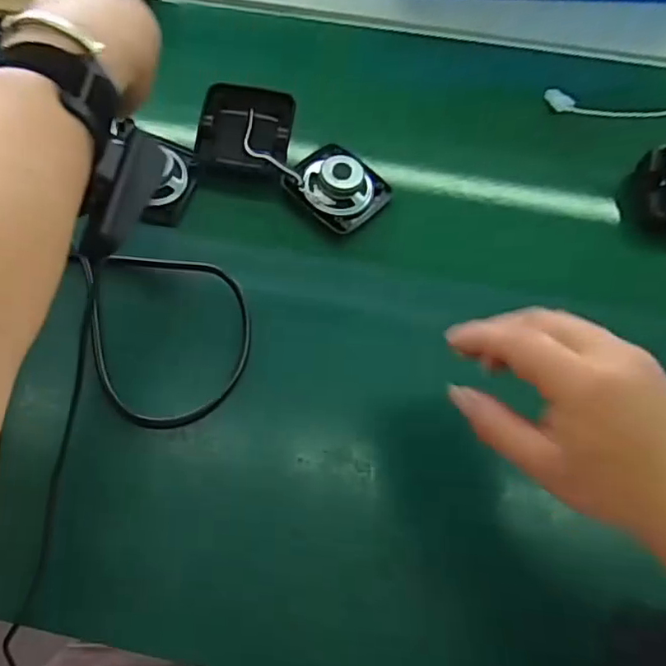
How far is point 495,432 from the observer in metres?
0.308

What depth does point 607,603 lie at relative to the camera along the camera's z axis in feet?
1.268

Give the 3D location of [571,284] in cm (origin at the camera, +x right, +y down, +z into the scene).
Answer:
(17.3, -3.2, 50.2)

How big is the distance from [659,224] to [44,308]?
46.6 centimetres

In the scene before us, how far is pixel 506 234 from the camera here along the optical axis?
1.636 feet

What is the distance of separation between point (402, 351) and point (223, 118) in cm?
24.5

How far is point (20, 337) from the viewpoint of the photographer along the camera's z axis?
21.9cm

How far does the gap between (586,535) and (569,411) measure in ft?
0.537

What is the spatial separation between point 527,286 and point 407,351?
102 millimetres

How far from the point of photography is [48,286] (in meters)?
0.238

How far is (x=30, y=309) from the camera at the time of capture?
0.738ft

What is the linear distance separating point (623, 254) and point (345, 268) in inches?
8.29

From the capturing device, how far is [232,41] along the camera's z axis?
0.672 m

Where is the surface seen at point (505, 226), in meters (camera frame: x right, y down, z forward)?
(0.124, -0.078, 0.499)

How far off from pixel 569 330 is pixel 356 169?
0.766 feet

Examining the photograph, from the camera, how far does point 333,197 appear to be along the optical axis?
469 mm

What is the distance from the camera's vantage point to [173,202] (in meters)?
0.458

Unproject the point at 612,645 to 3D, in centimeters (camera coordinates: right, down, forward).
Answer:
(16.3, 19.3, 37.8)
